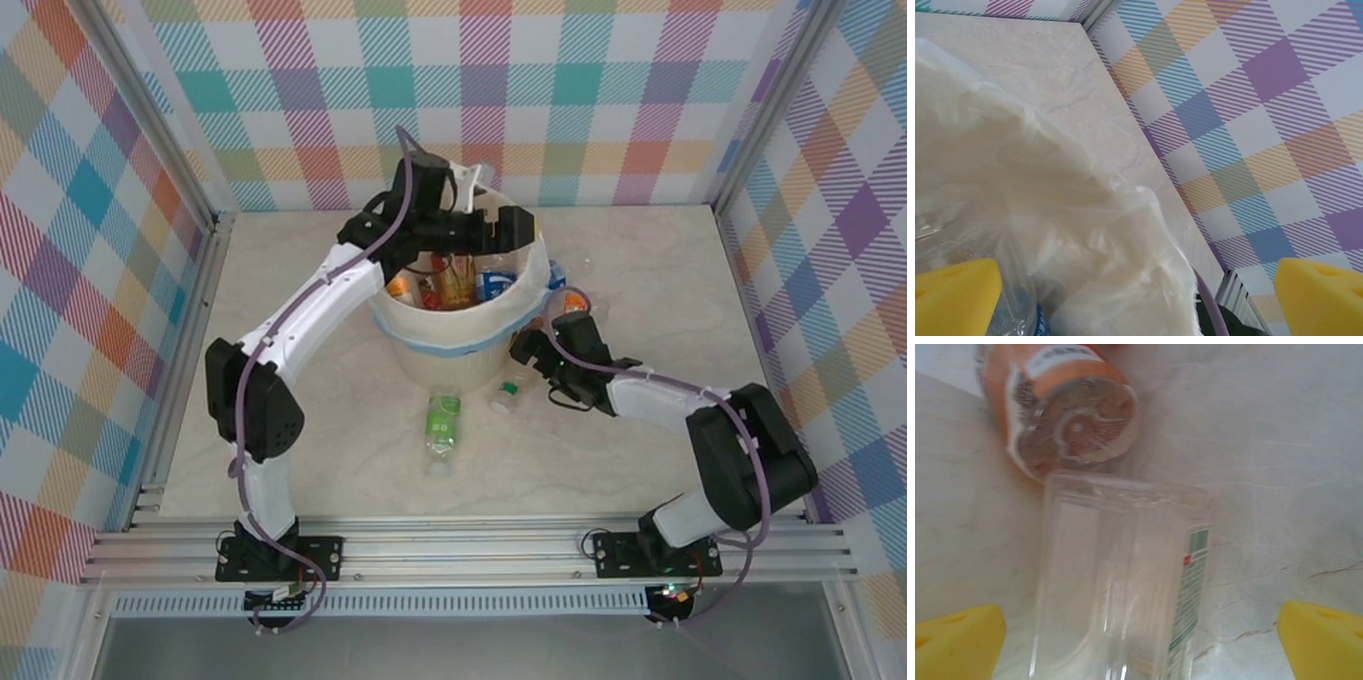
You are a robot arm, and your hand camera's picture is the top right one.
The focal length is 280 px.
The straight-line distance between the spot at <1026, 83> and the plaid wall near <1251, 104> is 43.2 cm.
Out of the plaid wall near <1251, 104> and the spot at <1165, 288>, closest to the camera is the spot at <1165, 288>.
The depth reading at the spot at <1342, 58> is 45.7 cm.
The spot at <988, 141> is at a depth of 9.6 cm.
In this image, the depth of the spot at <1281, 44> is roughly 49.3 cm.
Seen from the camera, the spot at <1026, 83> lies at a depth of 47.4 cm.
